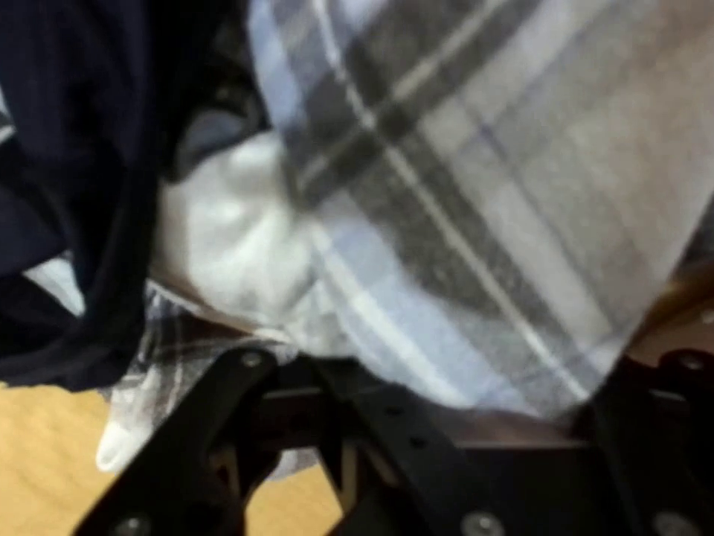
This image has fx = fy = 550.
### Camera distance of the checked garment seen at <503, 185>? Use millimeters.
96

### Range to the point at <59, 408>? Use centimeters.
19.9

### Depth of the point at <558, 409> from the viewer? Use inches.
4.4

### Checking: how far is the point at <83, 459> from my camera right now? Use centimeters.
21.1

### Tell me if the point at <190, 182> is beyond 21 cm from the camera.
no

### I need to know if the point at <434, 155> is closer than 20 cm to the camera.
yes

